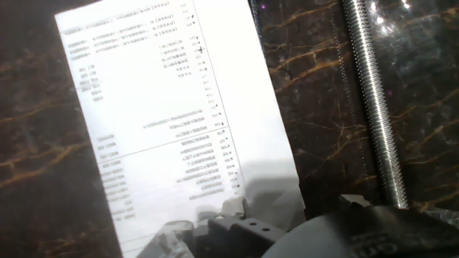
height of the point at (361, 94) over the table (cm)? The point at (361, 94) is 0.0 cm above the table.
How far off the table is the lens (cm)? The camera is 26.4 cm above the table.
